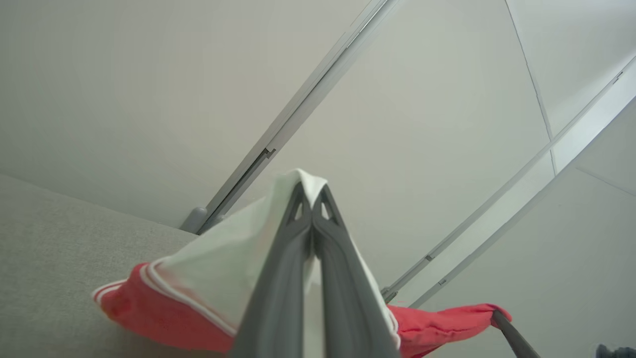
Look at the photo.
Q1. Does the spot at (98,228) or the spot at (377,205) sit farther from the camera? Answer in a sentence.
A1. The spot at (377,205) is farther.

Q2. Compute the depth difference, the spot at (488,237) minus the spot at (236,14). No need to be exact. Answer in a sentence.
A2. The gap is 77 cm.

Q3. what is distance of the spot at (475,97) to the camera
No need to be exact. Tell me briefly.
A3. 86 cm, roughly.

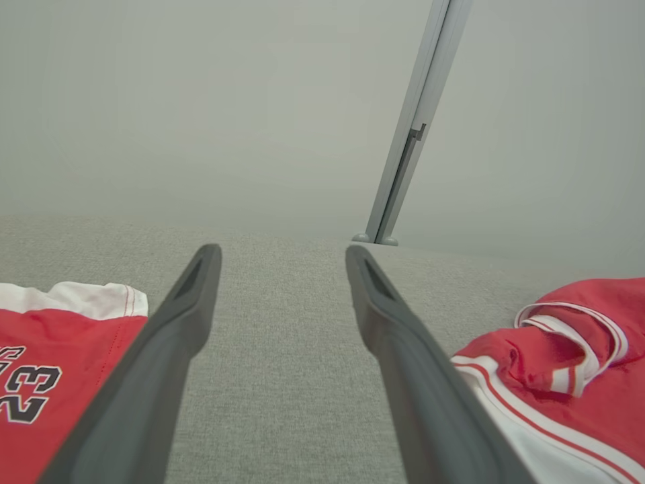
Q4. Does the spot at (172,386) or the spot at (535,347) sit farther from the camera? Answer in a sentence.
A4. The spot at (535,347) is farther.

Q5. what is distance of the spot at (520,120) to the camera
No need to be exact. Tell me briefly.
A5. 70 cm, roughly.

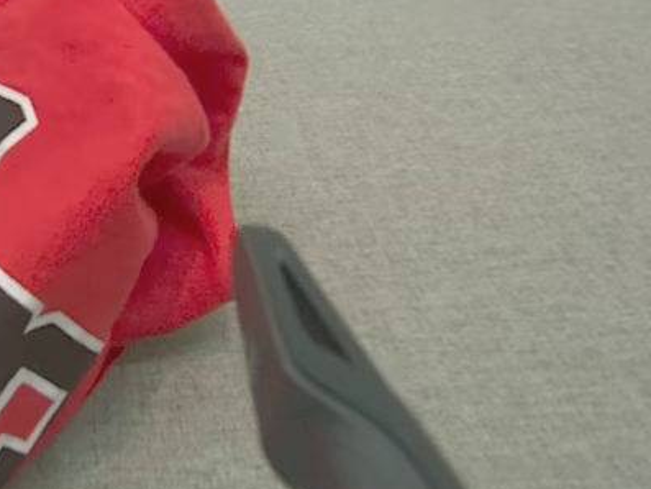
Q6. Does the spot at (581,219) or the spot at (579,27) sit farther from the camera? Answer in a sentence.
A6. The spot at (579,27) is farther.

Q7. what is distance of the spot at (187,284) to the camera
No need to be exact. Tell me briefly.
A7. 20 cm, roughly.

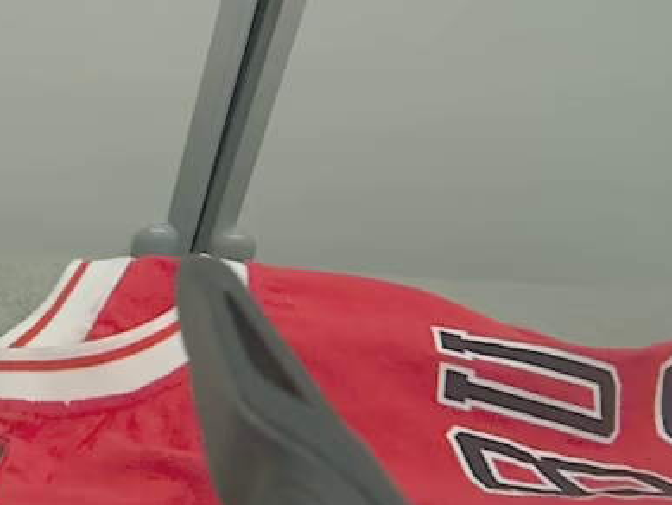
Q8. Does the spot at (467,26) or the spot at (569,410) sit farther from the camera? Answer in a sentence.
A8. The spot at (467,26) is farther.

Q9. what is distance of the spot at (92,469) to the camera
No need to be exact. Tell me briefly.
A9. 24 cm, roughly.

